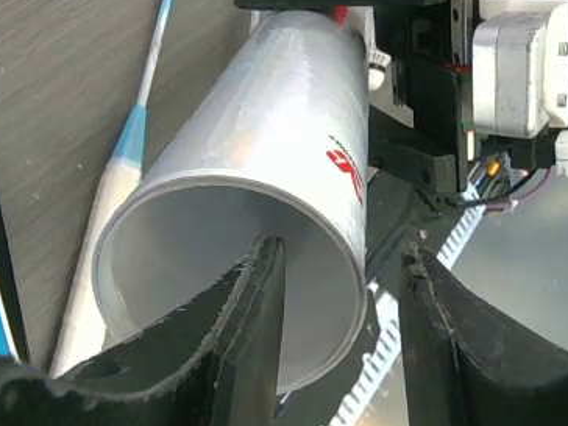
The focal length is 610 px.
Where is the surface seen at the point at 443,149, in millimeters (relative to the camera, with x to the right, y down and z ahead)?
(78, -31, 290)

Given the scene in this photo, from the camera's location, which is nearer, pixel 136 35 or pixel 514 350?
pixel 514 350

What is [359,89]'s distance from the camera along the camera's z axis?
26.2 cm

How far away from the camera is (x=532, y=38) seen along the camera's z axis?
0.201 m

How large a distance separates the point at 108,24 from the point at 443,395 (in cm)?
44.7

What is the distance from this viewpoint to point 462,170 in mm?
284

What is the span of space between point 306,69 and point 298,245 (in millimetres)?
77

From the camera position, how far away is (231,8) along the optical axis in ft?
1.702

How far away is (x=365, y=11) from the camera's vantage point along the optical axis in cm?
33.8

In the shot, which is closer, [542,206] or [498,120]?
[498,120]

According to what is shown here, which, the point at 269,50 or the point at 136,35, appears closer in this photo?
the point at 269,50

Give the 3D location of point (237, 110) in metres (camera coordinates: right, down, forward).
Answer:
(-0.014, -0.033, 0.196)

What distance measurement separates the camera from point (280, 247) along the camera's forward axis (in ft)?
0.432

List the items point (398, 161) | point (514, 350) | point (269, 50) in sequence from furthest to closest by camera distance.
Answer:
point (398, 161), point (269, 50), point (514, 350)

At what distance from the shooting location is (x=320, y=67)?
244 mm

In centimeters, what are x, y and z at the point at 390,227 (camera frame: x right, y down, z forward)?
(10.3, 1.3, 58.2)

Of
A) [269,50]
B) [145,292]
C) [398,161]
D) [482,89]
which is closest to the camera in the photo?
[145,292]

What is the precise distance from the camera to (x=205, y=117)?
20.0cm

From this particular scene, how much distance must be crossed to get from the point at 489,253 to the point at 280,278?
57.6cm

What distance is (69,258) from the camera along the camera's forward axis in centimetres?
42.2

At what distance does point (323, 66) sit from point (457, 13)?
0.230 ft

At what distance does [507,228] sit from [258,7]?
1.559ft

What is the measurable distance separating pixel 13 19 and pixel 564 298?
2.126ft
